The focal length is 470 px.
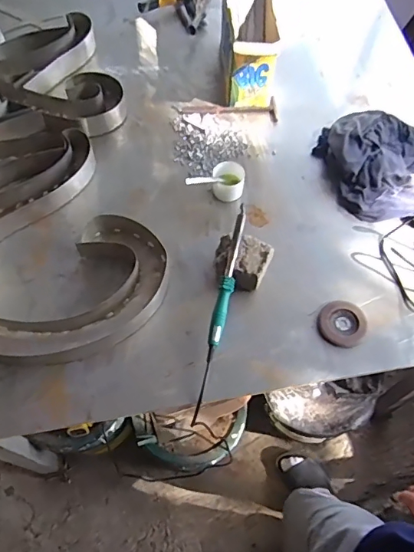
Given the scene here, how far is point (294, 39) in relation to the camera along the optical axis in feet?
4.264

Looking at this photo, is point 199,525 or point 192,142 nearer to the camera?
point 192,142

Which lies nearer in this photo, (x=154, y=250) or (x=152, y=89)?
(x=154, y=250)

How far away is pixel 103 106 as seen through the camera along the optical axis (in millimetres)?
1141

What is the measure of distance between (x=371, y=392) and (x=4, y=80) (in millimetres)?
1227

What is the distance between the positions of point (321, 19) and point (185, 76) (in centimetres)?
43.9

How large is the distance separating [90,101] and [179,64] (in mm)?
269

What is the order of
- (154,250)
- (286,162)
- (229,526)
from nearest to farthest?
(154,250) < (286,162) < (229,526)

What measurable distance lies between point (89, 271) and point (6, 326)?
0.184 m

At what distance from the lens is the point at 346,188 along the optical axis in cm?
101.8

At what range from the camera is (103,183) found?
103.6 cm

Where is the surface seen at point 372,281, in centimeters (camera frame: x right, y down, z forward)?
(33.1, 1.3, 92.1)

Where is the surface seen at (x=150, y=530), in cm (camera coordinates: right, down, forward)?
(-17.5, 78.8, 137.3)

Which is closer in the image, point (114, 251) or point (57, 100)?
point (114, 251)

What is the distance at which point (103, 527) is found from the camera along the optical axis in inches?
54.46

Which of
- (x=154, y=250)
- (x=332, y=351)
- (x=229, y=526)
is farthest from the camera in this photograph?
(x=229, y=526)

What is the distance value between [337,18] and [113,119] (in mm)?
711

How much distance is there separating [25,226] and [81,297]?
0.668 ft

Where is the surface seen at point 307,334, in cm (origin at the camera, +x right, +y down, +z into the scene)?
(19.1, 11.2, 86.5)

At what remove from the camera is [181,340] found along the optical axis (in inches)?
33.61

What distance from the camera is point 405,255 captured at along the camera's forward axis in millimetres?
947

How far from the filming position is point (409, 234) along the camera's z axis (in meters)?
0.971

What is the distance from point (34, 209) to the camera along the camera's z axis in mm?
983
